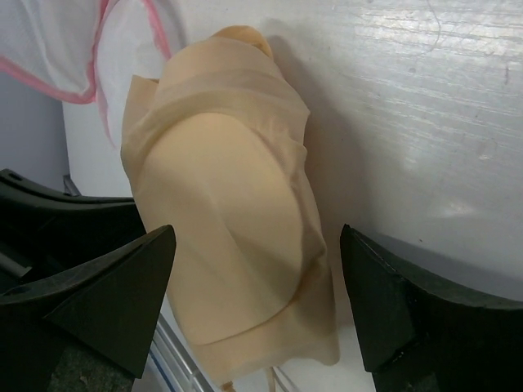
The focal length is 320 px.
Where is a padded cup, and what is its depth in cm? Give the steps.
Pixel: (221, 203)
Opposite edges: (193, 44), (271, 367)
Span in the image = sqrt((271 - 193)**2 + (367 - 44)**2) = 332 px
Physical span ~ 15.6 cm
Depth = focal length * physical span / span in the image = 320 * 15.6 / 332 = 15.0 cm
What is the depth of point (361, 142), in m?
0.14
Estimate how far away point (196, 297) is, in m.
0.18
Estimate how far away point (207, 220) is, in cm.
15.5
